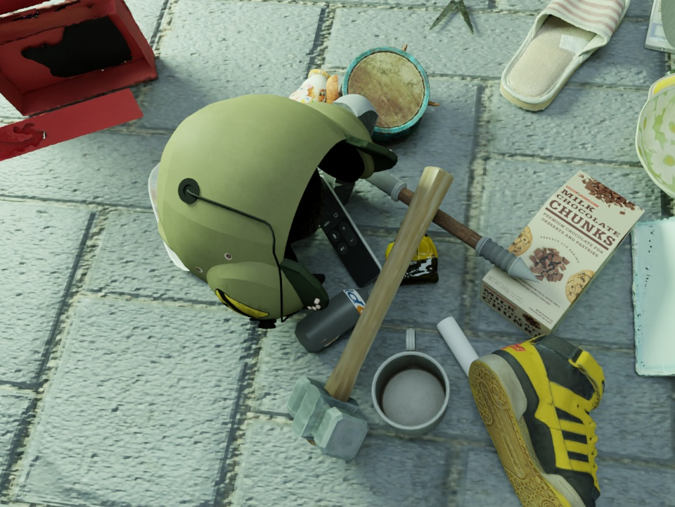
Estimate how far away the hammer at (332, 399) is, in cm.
70.0
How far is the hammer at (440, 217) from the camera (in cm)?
76.1
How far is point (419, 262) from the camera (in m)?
0.783
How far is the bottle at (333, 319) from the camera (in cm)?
77.3
